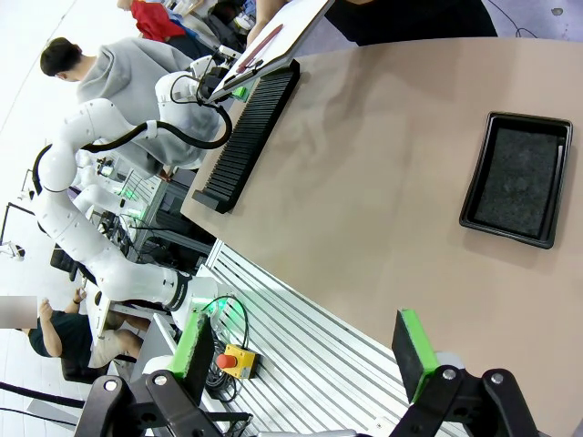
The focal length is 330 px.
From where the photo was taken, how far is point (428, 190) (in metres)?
0.489

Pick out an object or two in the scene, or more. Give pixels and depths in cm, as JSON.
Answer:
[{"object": "tray", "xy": [519, 177], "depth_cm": 37.5}]

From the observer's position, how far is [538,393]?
27.3 cm

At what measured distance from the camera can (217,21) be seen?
315.6 cm

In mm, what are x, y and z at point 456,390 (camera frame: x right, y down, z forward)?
(49, 50, 81)

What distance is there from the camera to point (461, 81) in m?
0.501

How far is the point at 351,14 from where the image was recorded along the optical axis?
2.206ft

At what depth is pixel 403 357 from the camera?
4.45 inches

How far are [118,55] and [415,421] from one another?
1.356 meters

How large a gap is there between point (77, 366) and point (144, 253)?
114.4 cm

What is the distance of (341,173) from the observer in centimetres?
63.7

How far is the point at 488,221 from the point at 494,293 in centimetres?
9.8

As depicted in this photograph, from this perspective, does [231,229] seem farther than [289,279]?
Yes

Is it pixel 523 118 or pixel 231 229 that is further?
pixel 231 229

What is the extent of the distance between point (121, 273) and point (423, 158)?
2.519ft

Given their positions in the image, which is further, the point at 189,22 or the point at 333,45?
the point at 189,22

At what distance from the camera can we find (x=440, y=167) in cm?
48.6

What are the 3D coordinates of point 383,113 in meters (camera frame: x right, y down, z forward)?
(0.180, -0.222, 0.611)
